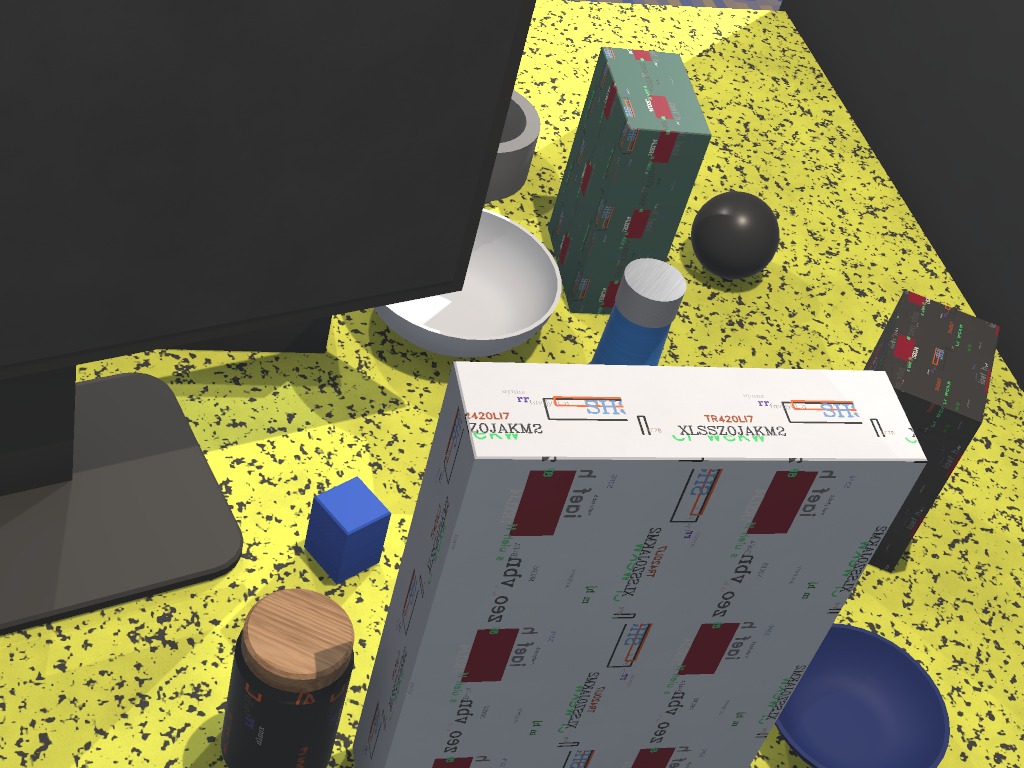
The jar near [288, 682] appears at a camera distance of seventy-nine centimetres.
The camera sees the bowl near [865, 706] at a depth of ninety-eight centimetres.
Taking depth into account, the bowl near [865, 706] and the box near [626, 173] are thirty-eight centimetres apart.
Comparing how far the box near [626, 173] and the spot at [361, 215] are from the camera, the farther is the box near [626, 173].
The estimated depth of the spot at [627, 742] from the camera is eighty-three centimetres.
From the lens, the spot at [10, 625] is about eighty-nine centimetres away.
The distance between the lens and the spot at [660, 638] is seventy-six centimetres.
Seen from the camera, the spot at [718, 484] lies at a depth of sixty-nine centimetres.
